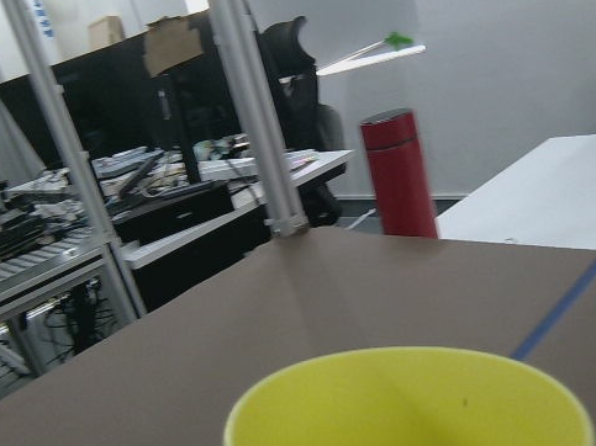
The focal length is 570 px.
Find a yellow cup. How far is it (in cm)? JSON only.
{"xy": [385, 430], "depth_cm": 14.7}
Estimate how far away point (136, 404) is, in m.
0.462
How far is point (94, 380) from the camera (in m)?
0.523
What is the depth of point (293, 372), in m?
0.141
